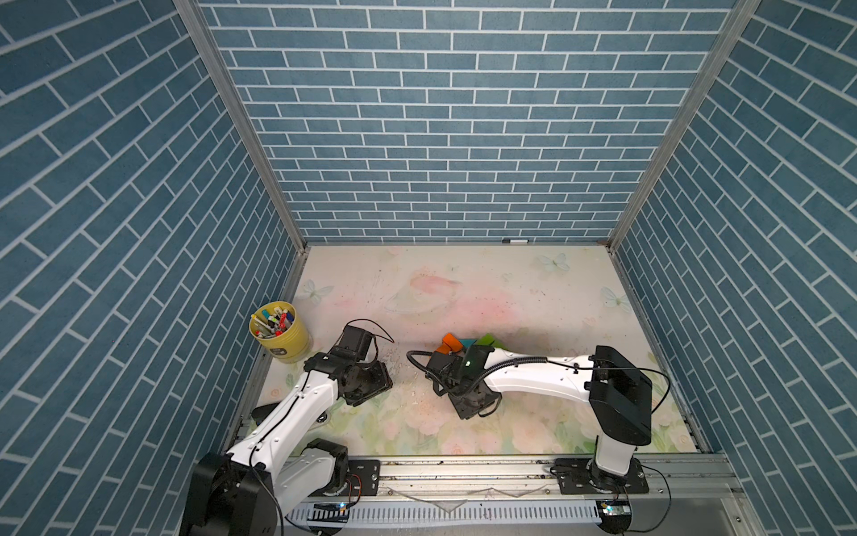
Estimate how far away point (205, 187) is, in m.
0.777
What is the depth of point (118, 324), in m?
0.570
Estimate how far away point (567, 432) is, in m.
0.822
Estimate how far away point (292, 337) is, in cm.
84.9
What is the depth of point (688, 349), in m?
0.897
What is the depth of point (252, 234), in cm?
97.4
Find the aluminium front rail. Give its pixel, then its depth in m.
(516, 495), 0.735 m
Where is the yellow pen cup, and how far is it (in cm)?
(277, 326), 90.0 cm
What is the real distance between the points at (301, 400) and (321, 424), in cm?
36.7
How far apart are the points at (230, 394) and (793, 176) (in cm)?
135.3
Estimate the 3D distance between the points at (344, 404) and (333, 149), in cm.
72.7
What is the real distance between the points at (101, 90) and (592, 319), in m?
1.225
